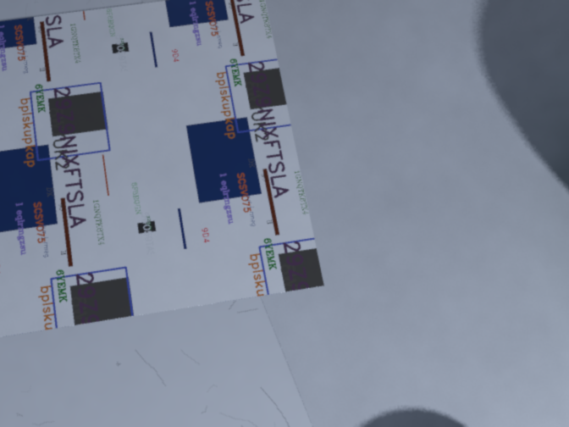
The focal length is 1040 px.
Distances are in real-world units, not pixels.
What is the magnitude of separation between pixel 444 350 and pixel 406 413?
0.045 metres

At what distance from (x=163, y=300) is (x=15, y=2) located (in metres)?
0.227

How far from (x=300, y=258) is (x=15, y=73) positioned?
217mm

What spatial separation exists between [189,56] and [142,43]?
32mm

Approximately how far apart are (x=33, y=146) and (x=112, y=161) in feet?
0.164

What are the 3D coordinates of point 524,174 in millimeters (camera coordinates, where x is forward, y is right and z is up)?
(656, 152, 24)

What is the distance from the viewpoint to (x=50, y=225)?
2.042 ft

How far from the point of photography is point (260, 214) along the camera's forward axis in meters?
0.634

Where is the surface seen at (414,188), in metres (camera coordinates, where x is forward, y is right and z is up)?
(0.648, 0.081, 0.016)

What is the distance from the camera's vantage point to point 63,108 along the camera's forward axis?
65.1 cm

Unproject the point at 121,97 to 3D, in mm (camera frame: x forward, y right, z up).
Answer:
(656, -104, 73)

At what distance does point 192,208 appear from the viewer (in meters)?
0.633

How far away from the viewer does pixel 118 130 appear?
64.8 centimetres

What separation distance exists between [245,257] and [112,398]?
114 millimetres

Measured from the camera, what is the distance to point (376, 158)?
2.143ft

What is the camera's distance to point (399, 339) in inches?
24.10

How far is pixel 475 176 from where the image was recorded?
25.73 inches

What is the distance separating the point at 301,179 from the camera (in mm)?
644
